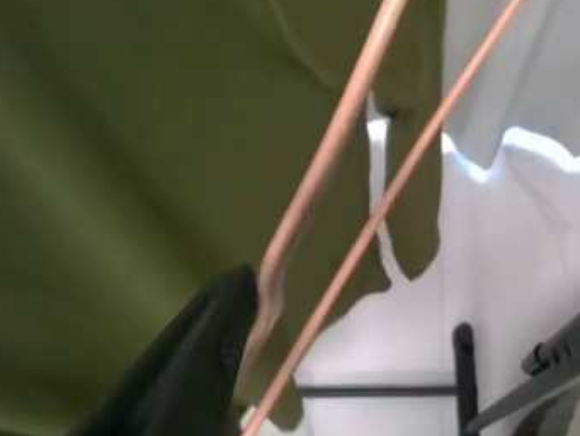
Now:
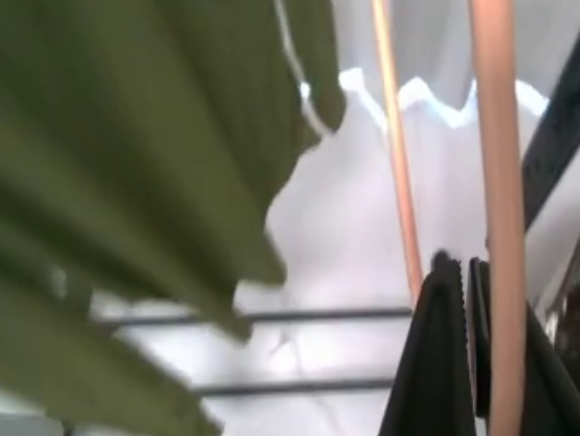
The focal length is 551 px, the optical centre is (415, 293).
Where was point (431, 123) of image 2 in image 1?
[456, 177]
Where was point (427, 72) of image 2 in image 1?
[455, 131]
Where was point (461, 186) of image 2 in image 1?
[486, 252]
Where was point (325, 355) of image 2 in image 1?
[340, 433]
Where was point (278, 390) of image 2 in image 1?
out of view
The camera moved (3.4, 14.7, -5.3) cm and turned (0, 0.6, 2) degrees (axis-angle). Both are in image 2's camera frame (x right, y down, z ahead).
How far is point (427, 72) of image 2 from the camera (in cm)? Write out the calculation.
Same point in image 1: (455, 131)
Lens distortion: small
Without the rotation = (455, 131) rotated by (0, -0.6, -2) degrees = (444, 130)
Shift in y = 130 - 72 = 58 px
Pixels from centre = 130 - 293 = -163 px
Depth = (focal length * move down - pixels from centre * move ahead) / shift = (551 * 14.7 - (-163) * (-5.3)) / 58 = (8099.7 - 863.9) / 58 = 7235.8 / 58 = 124.8 cm
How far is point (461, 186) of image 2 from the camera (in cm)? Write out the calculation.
Same point in image 1: (486, 252)
Lens distortion: small
Without the rotation = (486, 252) rotated by (0, -0.6, -2) degrees = (479, 250)
Shift in y = 250 - 186 = 64 px
Pixels from centre = 250 - 293 = -43 px
Depth = (focal length * move down - pixels from centre * move ahead) / shift = (551 * 14.7 - (-43) * (-5.3)) / 64 = (8099.7 - 227.9) / 64 = 7871.8 / 64 = 123.0 cm
